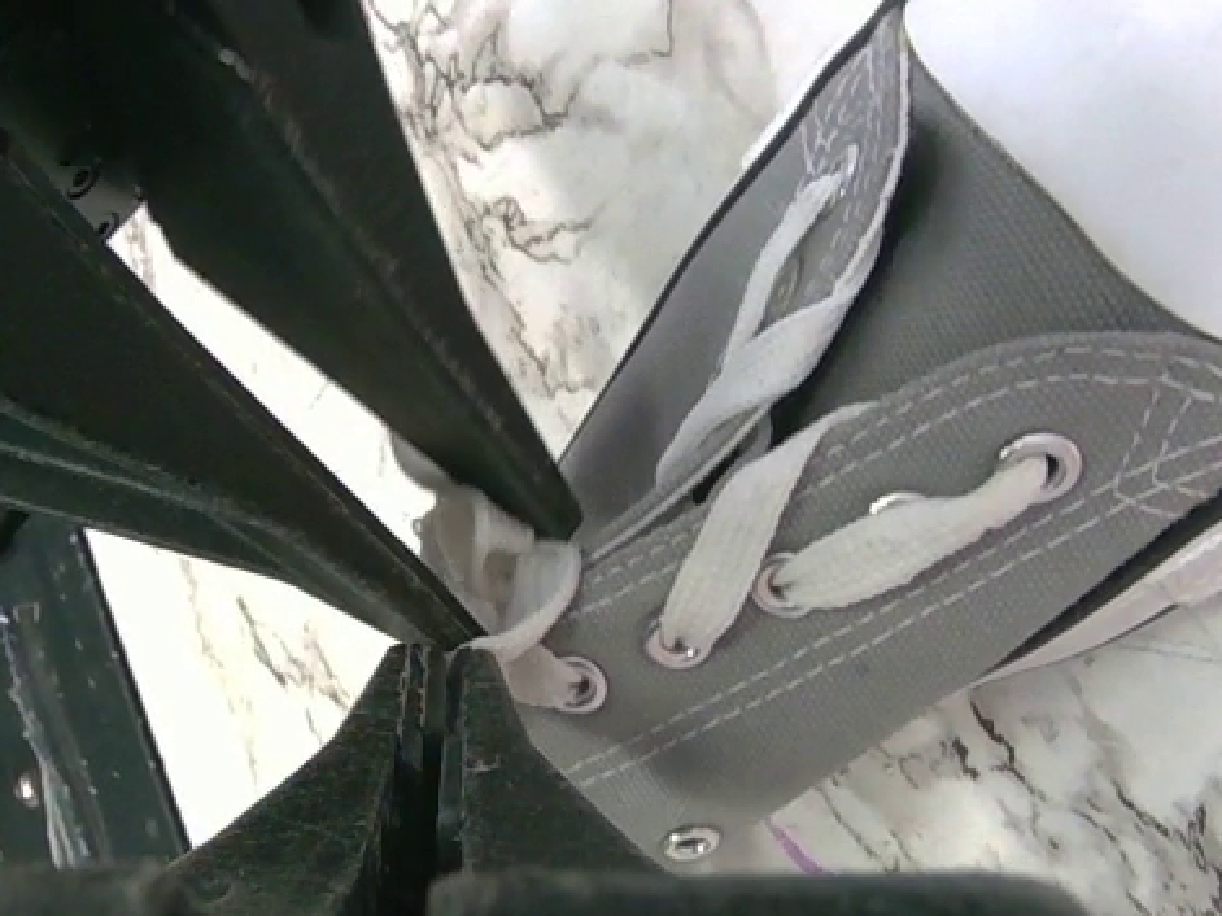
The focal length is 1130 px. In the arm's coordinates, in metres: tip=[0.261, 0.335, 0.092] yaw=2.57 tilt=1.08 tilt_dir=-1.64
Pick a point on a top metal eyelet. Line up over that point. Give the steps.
Top metal eyelet: at (1046, 447)
Spot straight below the gripper: (751, 629)
Error right in the picture ≈ 0.065 m
Error up in the picture ≈ 0.027 m
Picture right, in the arm's axes = (cos(yaw), sin(yaw)) = (cos(2.57), sin(2.57)) = (-0.841, 0.541)
Picture up, in the arm's axes = (-sin(yaw), cos(yaw)) = (-0.541, -0.841)
Move = error right * picture right + error up * picture up = 0.065 * (-0.841, 0.541) + 0.027 * (-0.541, -0.841) = (-0.069, 0.012) m
Target = tip + move = (0.261, 0.335) + (-0.069, 0.012) = (0.192, 0.347) m
Length of the move = sqrt((-0.069)^2 + 0.012^2) = 0.070 m
Lined up before moving (within 0.02 m)? 0.070 >= 0.02, so no
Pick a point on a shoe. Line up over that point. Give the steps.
Shoe: at (1145, 232)
Spot straight below the gripper: (751, 629)
Error right in the picture ≈ 0.076 m
Error up in the picture ≈ 0.050 m
Picture right, in the arm's axes = (cos(yaw), sin(yaw)) = (cos(2.57), sin(2.57)) = (-0.841, 0.541)
Picture up, in the arm's axes = (-sin(yaw), cos(yaw)) = (-0.541, -0.841)
Move = error right * picture right + error up * picture up = 0.076 * (-0.841, 0.541) + 0.050 * (-0.541, -0.841) = (-0.091, -0.001) m
Target = tip + move = (0.261, 0.335) + (-0.091, -0.001) = (0.170, 0.334) m
Length of the move = sqrt((-0.091)^2 + (-0.001)^2) = 0.091 m
Lined up before moving (within 0.02 m)? 0.091 >= 0.02, so no
